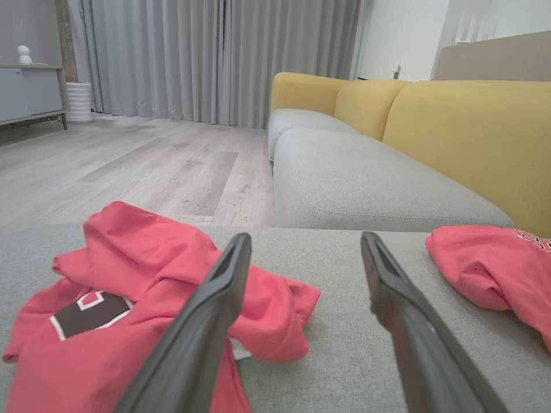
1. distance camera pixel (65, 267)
about 22 centimetres
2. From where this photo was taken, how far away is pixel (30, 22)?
about 243 centimetres
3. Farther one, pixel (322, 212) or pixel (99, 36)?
pixel (99, 36)
